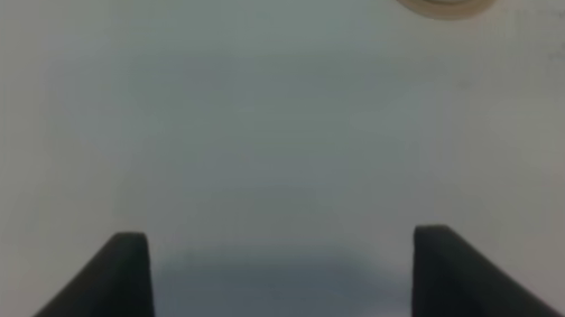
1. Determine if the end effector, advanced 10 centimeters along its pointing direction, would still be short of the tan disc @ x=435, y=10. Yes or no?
Yes.
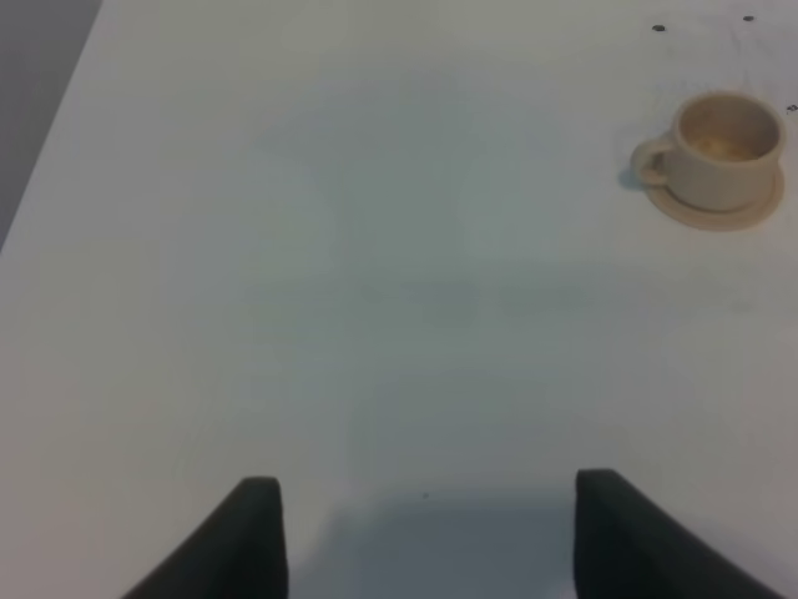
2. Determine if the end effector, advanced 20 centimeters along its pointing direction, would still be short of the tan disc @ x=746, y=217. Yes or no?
Yes.
